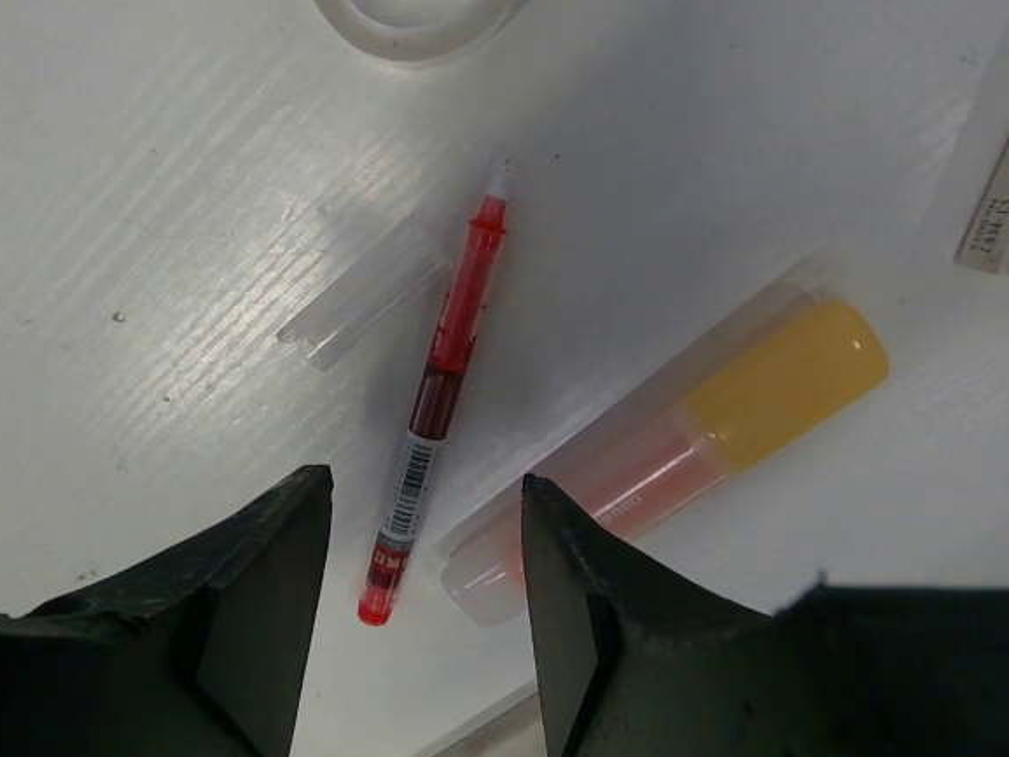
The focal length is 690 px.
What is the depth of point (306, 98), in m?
0.15
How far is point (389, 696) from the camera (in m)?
0.21
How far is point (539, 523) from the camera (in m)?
0.12
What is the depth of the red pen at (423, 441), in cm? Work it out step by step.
Actual span ≈ 12.1 cm
Opposite edges: (370, 625), (501, 173)
Span in pixels = √((501 - 370)² + (625 - 173)²) = 471 px
Distance = focal length · actual span / span in pixels = 690 · 12.1 / 471 = 17.7 cm
